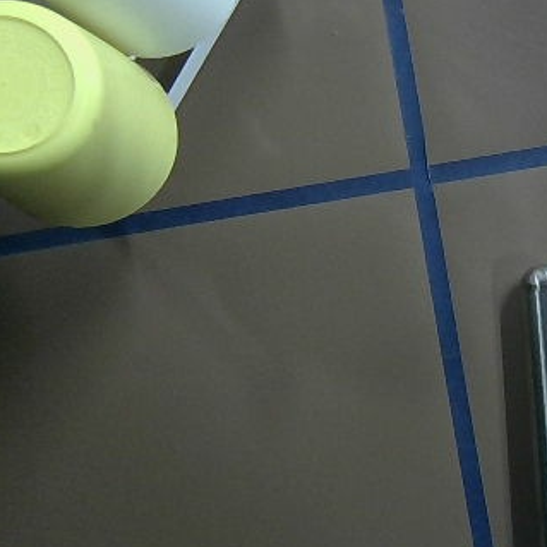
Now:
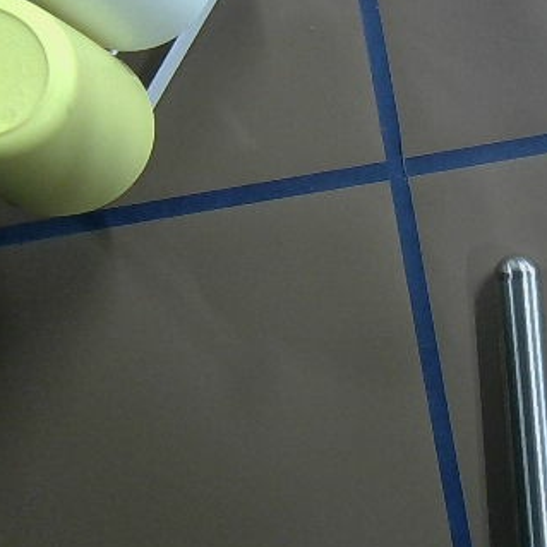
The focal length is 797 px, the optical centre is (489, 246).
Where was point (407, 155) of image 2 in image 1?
[432, 162]
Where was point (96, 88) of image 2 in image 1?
[121, 99]
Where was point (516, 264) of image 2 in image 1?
[544, 275]
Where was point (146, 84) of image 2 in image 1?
[167, 92]
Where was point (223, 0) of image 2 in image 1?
[245, 3]
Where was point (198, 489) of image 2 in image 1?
[218, 501]
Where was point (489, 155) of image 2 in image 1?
[516, 162]
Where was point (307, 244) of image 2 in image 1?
[330, 253]
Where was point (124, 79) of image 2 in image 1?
[149, 89]
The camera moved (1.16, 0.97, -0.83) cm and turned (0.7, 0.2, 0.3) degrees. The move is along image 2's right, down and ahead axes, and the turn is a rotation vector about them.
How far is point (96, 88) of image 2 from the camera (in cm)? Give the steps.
Same point in image 1: (121, 99)
Lens distortion: small
With the camera's turn undone = (121, 99) rotated by (-0.7, -0.2, -0.3) degrees = (118, 111)
Parallax in y = 111 − 88 = 23 px
Pixels from centre = 111 − 246 = -135 px
Depth = (focal length × move down − pixels from centre × move ahead) ÷ parallax = (797 × 0.97 − (-135) × (-0.83)) ÷ 23 = (773.09 − 112.05) ÷ 23 = 661.04 ÷ 23 = 28.7 cm
